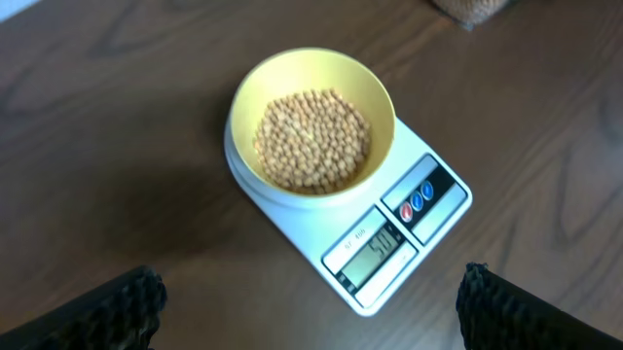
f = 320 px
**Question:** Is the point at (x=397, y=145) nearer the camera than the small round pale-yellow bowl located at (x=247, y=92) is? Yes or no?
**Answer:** No

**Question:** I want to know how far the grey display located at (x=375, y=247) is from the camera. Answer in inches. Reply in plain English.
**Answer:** The grey display located at (x=375, y=247) is at a depth of 10.6 inches.

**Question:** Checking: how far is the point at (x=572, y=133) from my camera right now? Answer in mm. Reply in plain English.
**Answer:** The point at (x=572, y=133) lies at roughly 340 millimeters from the camera.

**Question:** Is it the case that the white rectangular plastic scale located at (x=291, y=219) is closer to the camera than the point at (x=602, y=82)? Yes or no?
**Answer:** Yes

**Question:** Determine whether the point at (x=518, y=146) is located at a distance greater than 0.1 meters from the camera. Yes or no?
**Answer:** Yes

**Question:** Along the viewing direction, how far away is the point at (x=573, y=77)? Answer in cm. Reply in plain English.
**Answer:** The point at (x=573, y=77) is at a depth of 36.5 centimeters.

